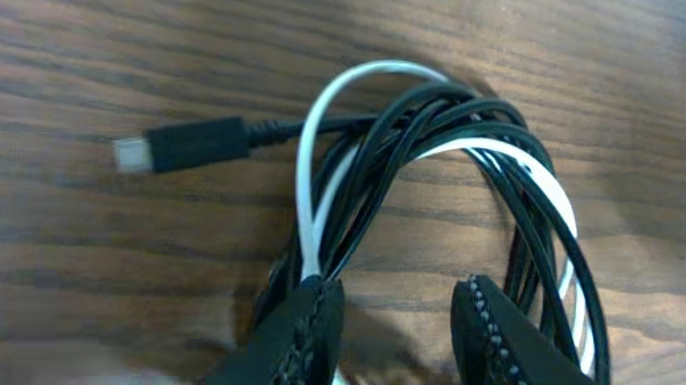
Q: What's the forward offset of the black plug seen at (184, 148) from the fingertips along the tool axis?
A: ~2.9 cm
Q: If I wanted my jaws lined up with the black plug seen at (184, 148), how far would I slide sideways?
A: left by 5.5 cm
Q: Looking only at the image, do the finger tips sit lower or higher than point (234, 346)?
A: higher
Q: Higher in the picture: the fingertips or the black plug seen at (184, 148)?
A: the black plug seen at (184, 148)
